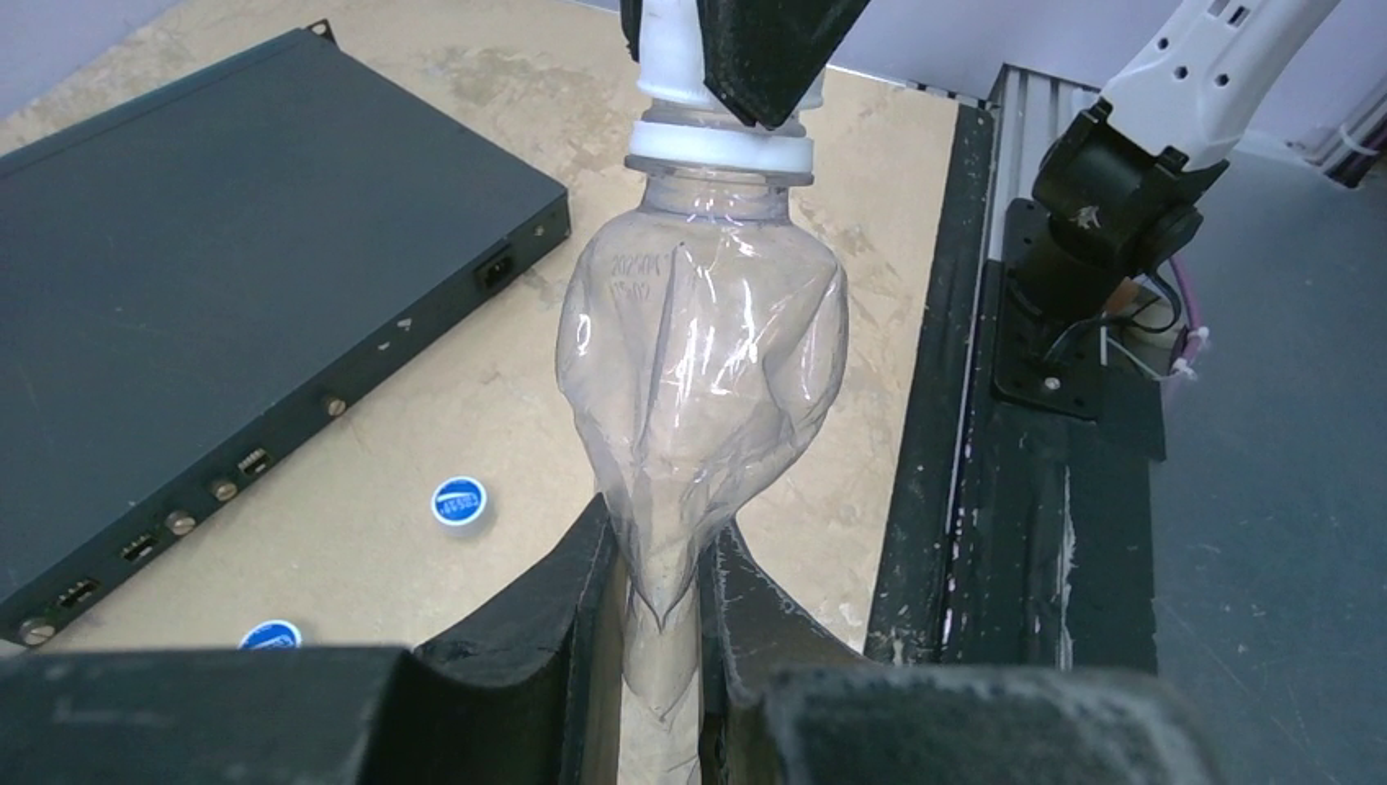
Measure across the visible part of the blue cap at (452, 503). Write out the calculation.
Actual span ≈ 2.9 cm
Edges: (432, 503), (486, 503)
Apparent span = 486 - 432 = 54 px
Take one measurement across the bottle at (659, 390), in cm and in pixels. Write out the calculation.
Actual span ≈ 4.7 cm
Edges: (557, 363), (814, 433)
Apparent span = sqrt((814 - 557)^2 + (433 - 363)^2) = 266 px
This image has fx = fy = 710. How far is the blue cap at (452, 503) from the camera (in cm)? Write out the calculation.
Distance = focal length * actual span / apparent span = 710 * 2.9 / 54 = 38.1 cm
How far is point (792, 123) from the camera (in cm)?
11.2
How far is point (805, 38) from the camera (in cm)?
10.6
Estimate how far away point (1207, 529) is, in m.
0.419
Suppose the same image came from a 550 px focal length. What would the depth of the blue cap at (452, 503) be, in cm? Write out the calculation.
Distance = focal length * actual span / apparent span = 550 * 2.9 / 54 = 29.5 cm
